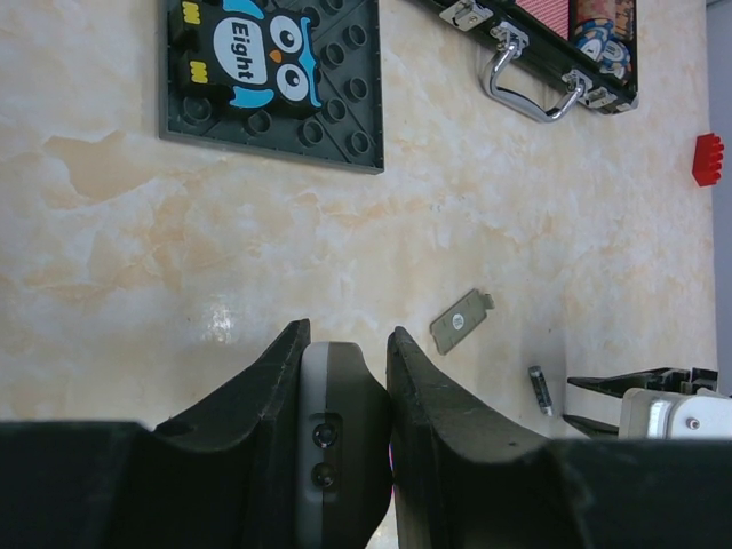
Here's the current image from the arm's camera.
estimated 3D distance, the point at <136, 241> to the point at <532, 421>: 0.326 metres
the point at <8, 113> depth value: 0.185 metres
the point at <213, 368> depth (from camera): 0.233 metres
